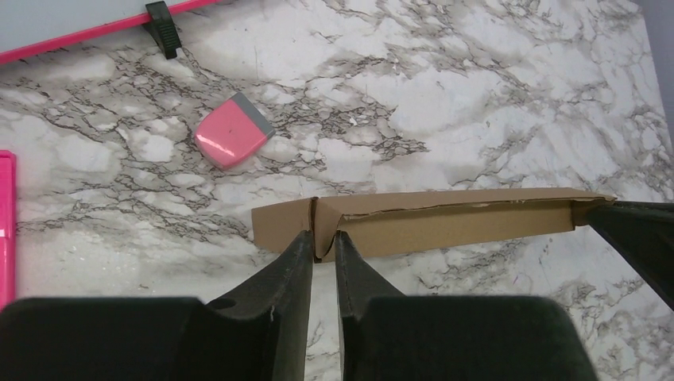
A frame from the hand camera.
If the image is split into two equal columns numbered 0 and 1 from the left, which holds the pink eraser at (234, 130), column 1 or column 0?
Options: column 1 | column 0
column 0

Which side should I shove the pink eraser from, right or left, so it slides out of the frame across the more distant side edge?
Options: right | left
left

